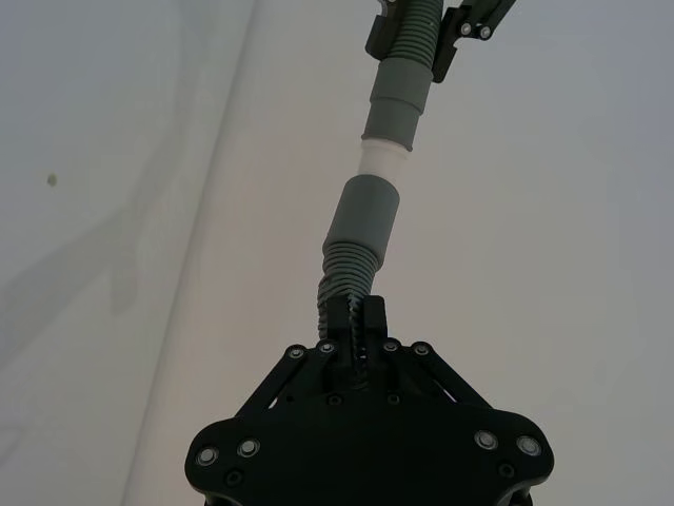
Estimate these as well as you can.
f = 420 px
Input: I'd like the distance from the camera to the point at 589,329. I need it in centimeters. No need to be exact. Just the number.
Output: 41
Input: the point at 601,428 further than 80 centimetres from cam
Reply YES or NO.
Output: NO
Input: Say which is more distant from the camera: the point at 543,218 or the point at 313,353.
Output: point at 543,218
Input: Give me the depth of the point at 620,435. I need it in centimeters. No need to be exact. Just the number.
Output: 40
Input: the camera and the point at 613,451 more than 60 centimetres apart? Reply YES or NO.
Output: NO
